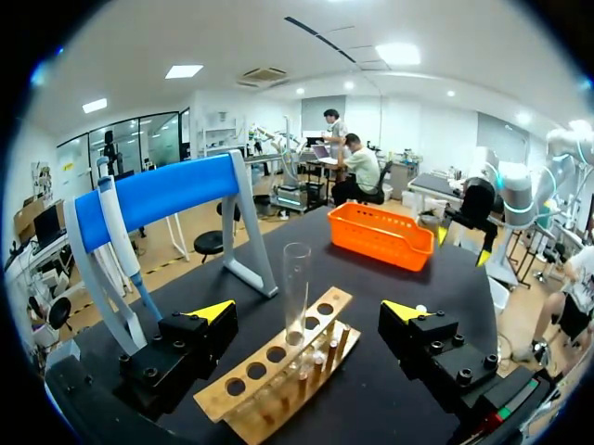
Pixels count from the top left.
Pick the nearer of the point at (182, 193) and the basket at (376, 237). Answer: It's the point at (182, 193).
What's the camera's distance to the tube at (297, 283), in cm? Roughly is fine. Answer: Roughly 15 cm from the viewpoint.
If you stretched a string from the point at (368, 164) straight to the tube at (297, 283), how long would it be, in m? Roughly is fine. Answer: My estimate is 2.28 m.
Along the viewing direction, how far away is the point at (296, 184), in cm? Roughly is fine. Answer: Close to 297 cm.
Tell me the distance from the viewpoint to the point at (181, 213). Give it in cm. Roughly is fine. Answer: Depth: 290 cm.
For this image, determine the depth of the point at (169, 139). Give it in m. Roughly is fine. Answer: It's 4.16 m away.
